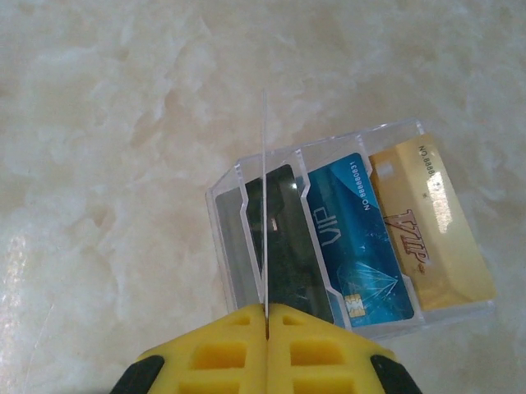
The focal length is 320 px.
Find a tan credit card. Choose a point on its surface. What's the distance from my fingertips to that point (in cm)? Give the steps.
Where the fingertips would meet: at (265, 322), depth: about 9.3 cm
Tan credit card: at (430, 233), depth: about 16.1 cm
Forward = object depth - fingertip depth = 16.1 - 9.3 = 6.8 cm
Right of the fingertips: about 8.3 cm
Down from the fingertips: about -1.9 cm
Straight-line distance = sqrt(forward^2 + right^2 + down^2) = sqrt(6.8^2 + 8.3^2 + (-1.9)^2) = 10.9 cm
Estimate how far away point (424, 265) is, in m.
0.161
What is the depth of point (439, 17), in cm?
29.0
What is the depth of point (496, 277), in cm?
22.0
